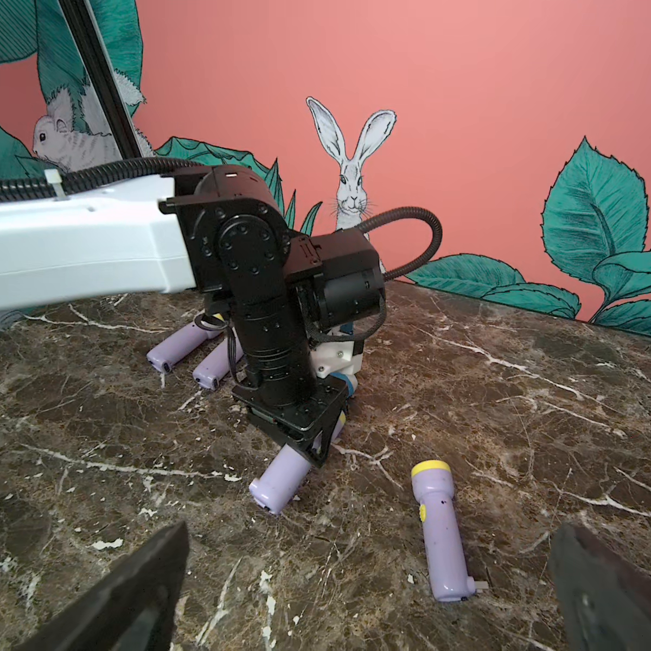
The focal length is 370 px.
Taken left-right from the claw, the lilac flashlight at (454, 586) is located 77 millimeters to the right.
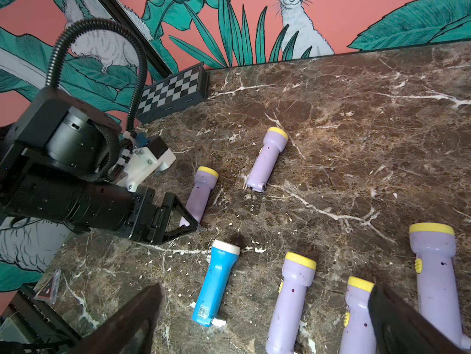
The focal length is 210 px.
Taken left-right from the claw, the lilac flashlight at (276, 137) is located 21 millimeters to the right.
